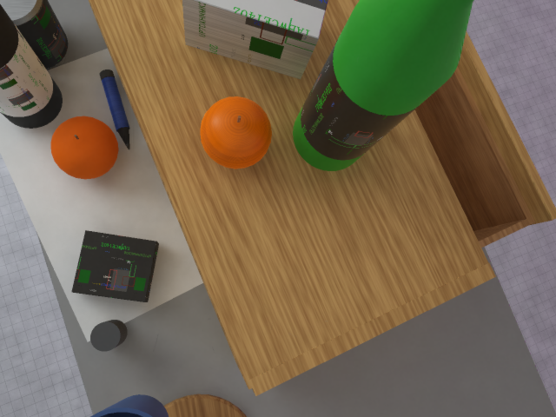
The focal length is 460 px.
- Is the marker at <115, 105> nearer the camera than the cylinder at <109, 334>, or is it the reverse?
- The cylinder.
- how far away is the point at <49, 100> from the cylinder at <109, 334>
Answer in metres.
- 0.294 metres.
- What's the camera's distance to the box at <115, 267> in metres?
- 0.557 metres.
